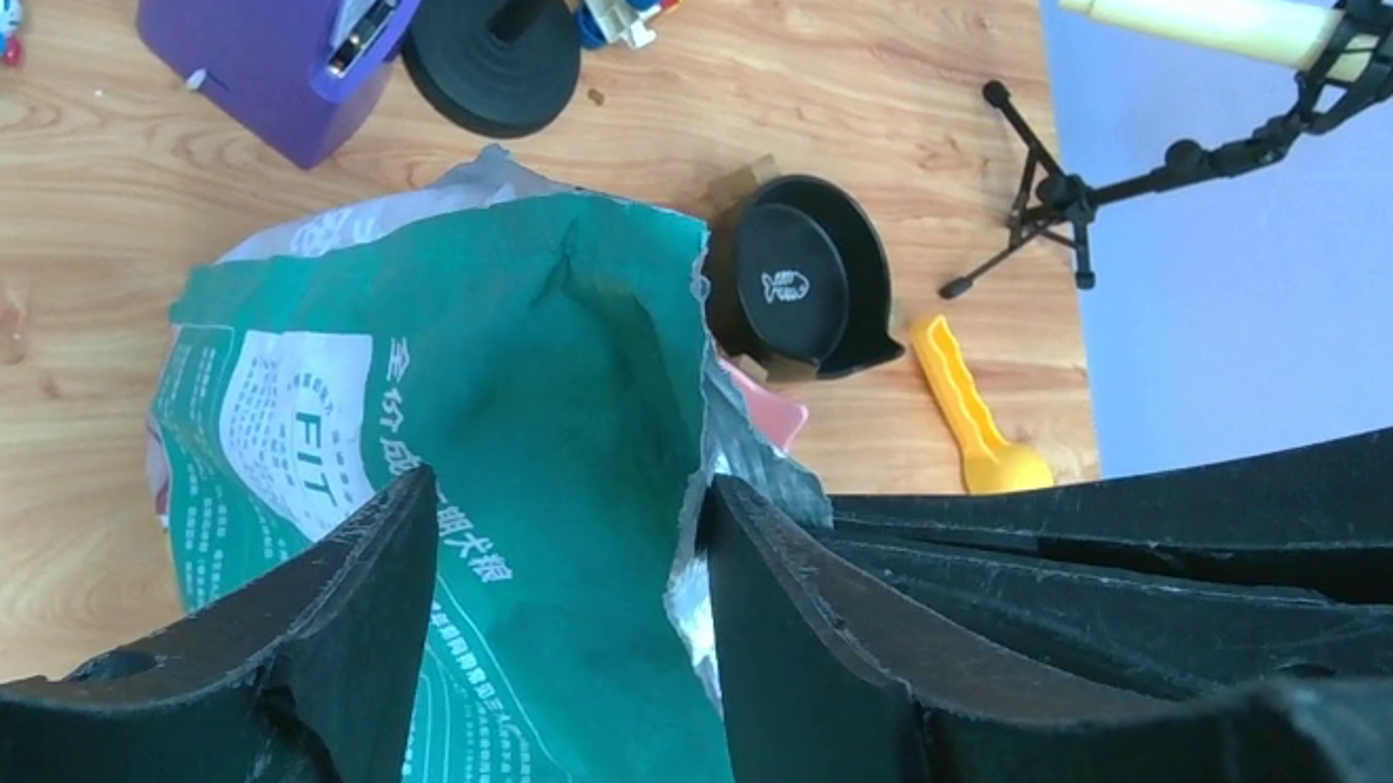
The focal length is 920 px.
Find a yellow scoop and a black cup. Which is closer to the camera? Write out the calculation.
Yellow scoop: pixel (1001, 463), depth ≈ 65.6 cm
Black cup: pixel (796, 256), depth ≈ 59.1 cm
Compare the depths: 59.1 < 65.6
Closer to the camera: black cup
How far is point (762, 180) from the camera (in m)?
0.554
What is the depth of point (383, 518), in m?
0.118
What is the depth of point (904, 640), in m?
0.084
